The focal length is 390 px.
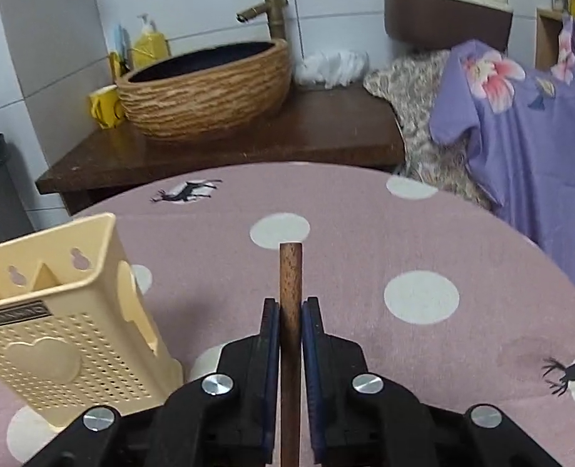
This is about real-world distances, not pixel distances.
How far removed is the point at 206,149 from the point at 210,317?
0.42 m

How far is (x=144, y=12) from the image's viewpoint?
924 mm

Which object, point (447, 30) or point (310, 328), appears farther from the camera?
point (447, 30)

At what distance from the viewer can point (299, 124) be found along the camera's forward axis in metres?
0.73

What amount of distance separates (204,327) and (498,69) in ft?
1.94

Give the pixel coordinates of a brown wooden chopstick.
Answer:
[290,409]

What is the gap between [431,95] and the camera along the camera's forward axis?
27.38 inches

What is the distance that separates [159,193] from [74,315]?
41.9 cm

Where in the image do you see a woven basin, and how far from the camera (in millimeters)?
(208, 96), 643 millimeters

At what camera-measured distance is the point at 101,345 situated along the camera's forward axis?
210 mm

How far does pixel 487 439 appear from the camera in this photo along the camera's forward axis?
61mm

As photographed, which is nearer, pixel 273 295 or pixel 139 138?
pixel 273 295

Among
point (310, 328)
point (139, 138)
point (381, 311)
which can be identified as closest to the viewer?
point (310, 328)

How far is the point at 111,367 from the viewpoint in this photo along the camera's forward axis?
0.23 metres

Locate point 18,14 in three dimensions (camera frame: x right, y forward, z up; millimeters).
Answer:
(-631, 620, 497)

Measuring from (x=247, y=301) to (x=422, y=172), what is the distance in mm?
413

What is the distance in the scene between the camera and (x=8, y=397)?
28.9 cm

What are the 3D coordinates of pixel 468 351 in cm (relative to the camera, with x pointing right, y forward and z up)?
(14.9, 28.4, -9.9)

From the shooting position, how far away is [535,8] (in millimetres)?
782
